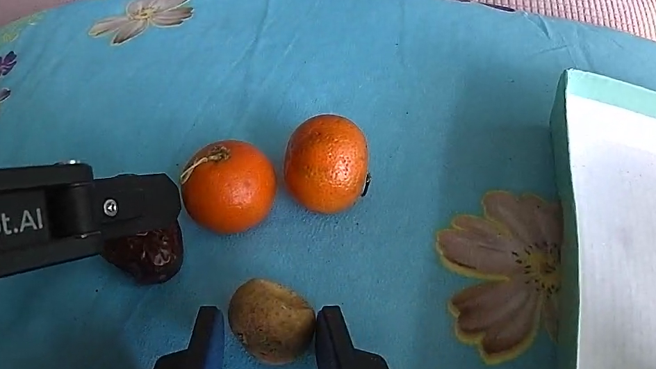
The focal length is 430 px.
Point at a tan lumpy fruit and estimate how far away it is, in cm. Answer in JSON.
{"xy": [272, 317], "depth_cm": 11.6}
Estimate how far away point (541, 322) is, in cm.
11.5
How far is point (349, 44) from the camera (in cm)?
22.4
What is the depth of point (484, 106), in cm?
17.9
